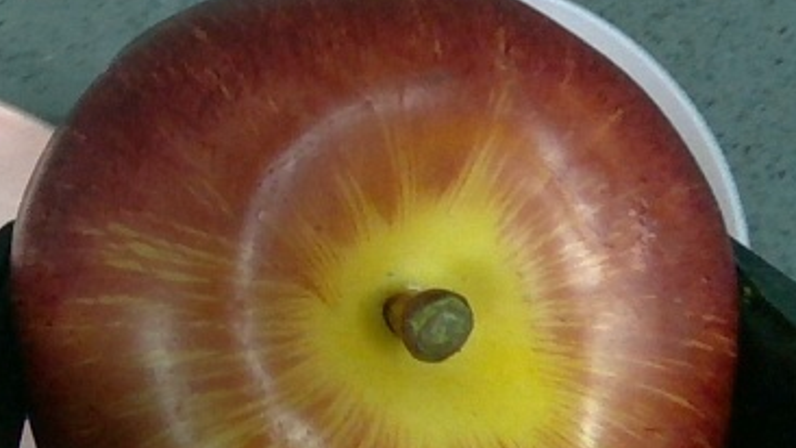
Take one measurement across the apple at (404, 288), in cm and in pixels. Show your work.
Real size ≈ 6.9 cm
Edges: (11, 288), (736, 288)
Apparent size = 736 − 11 = 725 px
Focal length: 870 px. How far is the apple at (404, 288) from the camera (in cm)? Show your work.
Distance from the camera = focal length × real size / apparent size = 870 × 6.9 / 725 = 8.3 cm
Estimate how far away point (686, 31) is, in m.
0.277
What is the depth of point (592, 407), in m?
0.075
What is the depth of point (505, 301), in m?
0.077
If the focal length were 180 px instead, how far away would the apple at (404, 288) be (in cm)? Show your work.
Distance from the camera = focal length × real size / apparent size = 180 × 6.9 / 725 = 1.7 cm
